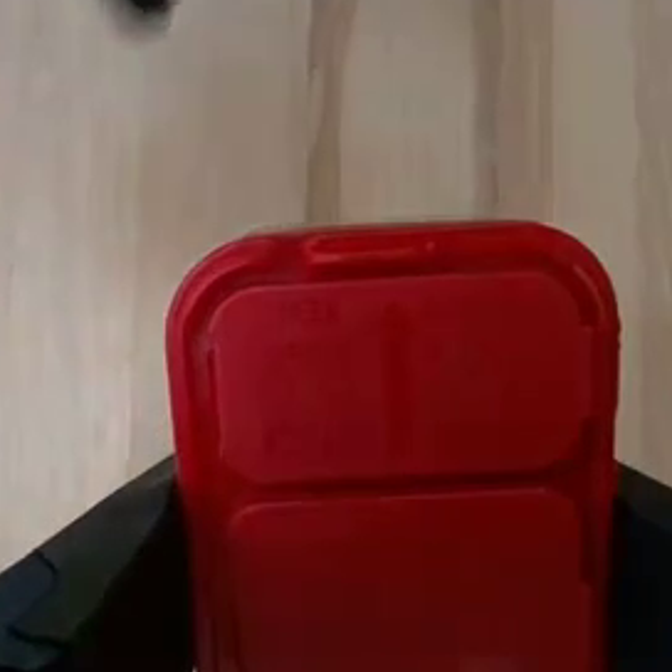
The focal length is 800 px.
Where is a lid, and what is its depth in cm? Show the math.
Pixel: (391, 401)
Opposite edges: (181, 508), (611, 508)
Apparent span = 611 - 181 = 430 px
Physical span ~ 4.6 cm
Distance = focal length * physical span / apparent span = 800 * 4.6 / 430 = 8.6 cm
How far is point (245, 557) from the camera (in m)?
0.09
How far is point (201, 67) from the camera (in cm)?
22.7
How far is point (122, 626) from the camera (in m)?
0.07
